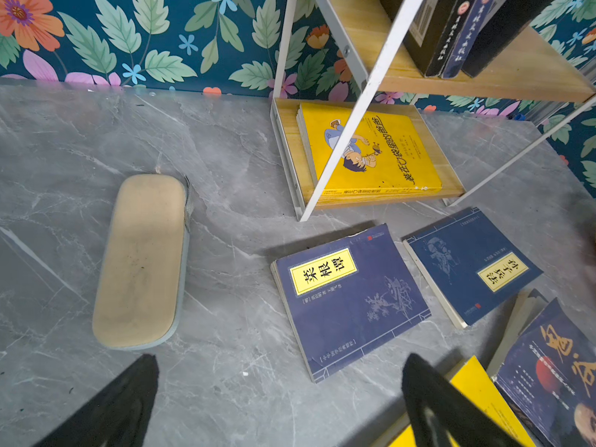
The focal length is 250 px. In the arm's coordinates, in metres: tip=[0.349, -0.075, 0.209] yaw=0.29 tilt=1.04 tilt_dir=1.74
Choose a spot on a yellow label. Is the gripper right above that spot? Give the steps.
Yellow label: pixel (334, 266)
Going straight down, the gripper lands at: (239, 386)
Gap right in the picture ≈ 0.108 m
Gap up in the picture ≈ 0.122 m
Picture right, in the arm's axes = (cos(yaw), sin(yaw)) = (cos(0.29), sin(0.29)) = (0.958, 0.286)
Picture up, in the arm's axes = (-sin(yaw), cos(yaw)) = (-0.286, 0.958)
Move = gap right × picture right + gap up × picture up = 0.108 × (0.958, 0.286) + 0.122 × (-0.286, 0.958) = (0.069, 0.148) m
Goal = tip + move = (0.349, -0.075) + (0.069, 0.148) = (0.418, 0.073) m
Length of the move = √(0.069² + 0.148²) = 0.163 m
Lined up (within 0.02 m)? 0.163 ≥ 0.02, so no
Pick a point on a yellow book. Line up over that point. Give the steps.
Yellow book: pixel (386, 165)
Going straight down, the gripper lands at: (239, 386)
Gap right in the picture ≈ 0.195 m
Gap up in the picture ≈ 0.268 m
Picture right, in the arm's axes = (cos(yaw), sin(yaw)) = (cos(0.29), sin(0.29)) = (0.958, 0.286)
Picture up, in the arm's axes = (-sin(yaw), cos(yaw)) = (-0.286, 0.958)
Move = gap right × picture right + gap up × picture up = 0.195 × (0.958, 0.286) + 0.268 × (-0.286, 0.958) = (0.110, 0.313) m
Goal = tip + move = (0.349, -0.075) + (0.110, 0.313) = (0.459, 0.238) m
Length of the move = √(0.110² + 0.313²) = 0.332 m
Lined up to begin with (within 0.02 m)? 0.332 ≥ 0.02, so no
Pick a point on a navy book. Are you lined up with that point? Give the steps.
Navy book: pixel (352, 297)
Going straight down, the gripper lands at: (239, 386)
Gap right in the picture ≈ 0.131 m
Gap up in the picture ≈ 0.089 m
Picture right, in the arm's axes = (cos(yaw), sin(yaw)) = (cos(0.29), sin(0.29)) = (0.958, 0.286)
Picture up, in the arm's axes = (-sin(yaw), cos(yaw)) = (-0.286, 0.958)
Move = gap right × picture right + gap up × picture up = 0.131 × (0.958, 0.286) + 0.089 × (-0.286, 0.958) = (0.100, 0.123) m
Goal = tip + move = (0.349, -0.075) + (0.100, 0.123) = (0.449, 0.048) m
Length of the move = √(0.100² + 0.123²) = 0.159 m
Lined up (within 0.02 m)? 0.159 ≥ 0.02, so no
